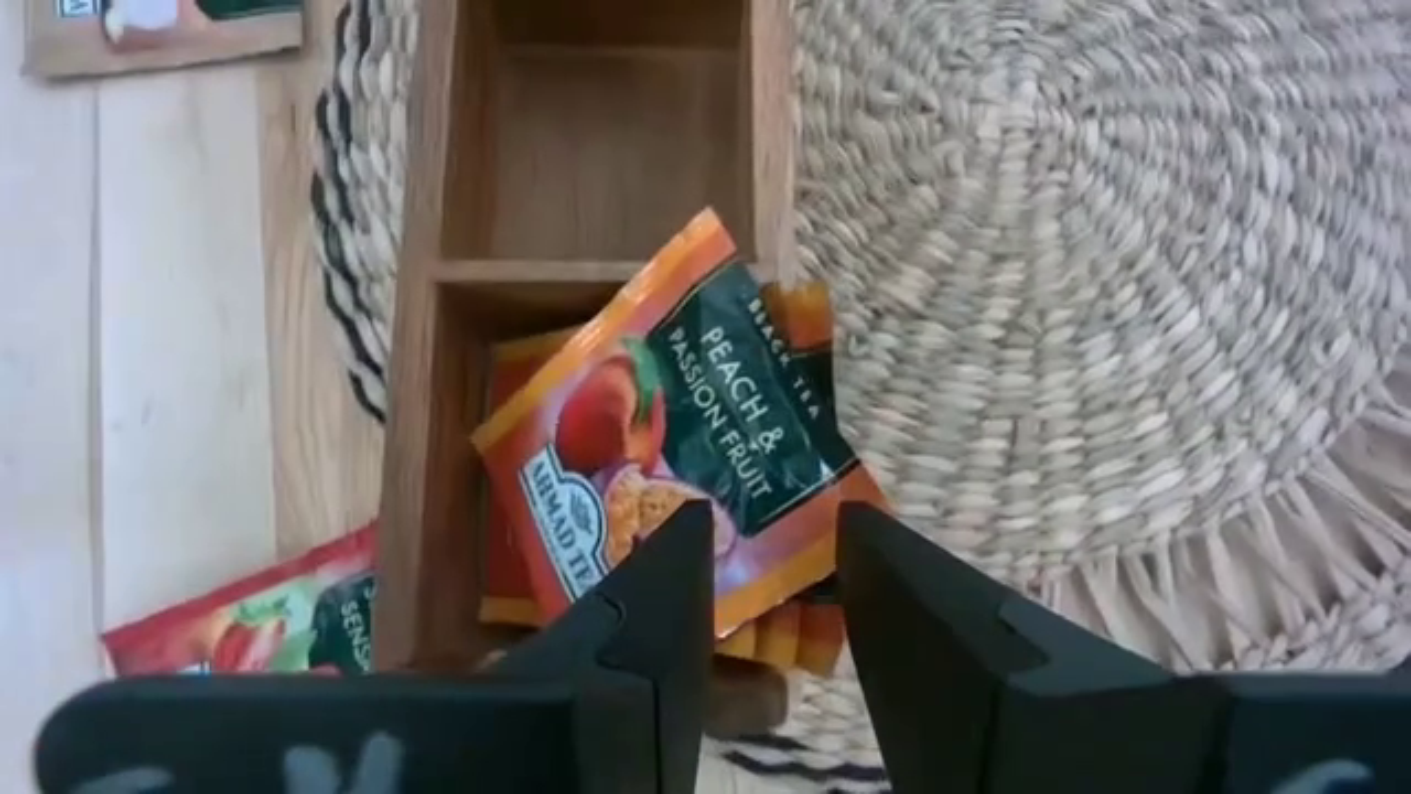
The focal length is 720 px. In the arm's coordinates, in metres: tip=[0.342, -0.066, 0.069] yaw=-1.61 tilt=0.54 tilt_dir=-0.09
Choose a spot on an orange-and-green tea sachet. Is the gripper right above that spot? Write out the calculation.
Orange-and-green tea sachet: at (662, 462)
Spot straight below the gripper: (771, 523)
Error right in the picture: about -0.018 m
Error up in the picture: about 0.010 m
Picture right, in the arm's axes = (cos(yaw), sin(yaw)) = (cos(-1.61), sin(-1.61)) = (-0.039, -0.999)
Picture up, in the arm's axes = (-sin(yaw), cos(yaw)) = (0.999, -0.039)
Move = error right * picture right + error up * picture up = -0.018 * (-0.039, -0.999) + 0.010 * (0.999, -0.039) = (0.011, 0.018) m
New position = tip + move = (0.342, -0.066) + (0.011, 0.018) = (0.353, -0.048) m
Distance to move = sqrt(0.011^2 + 0.018^2) = 0.021 m
Lined up (within 0.02 m)? 0.021 >= 0.02, so no
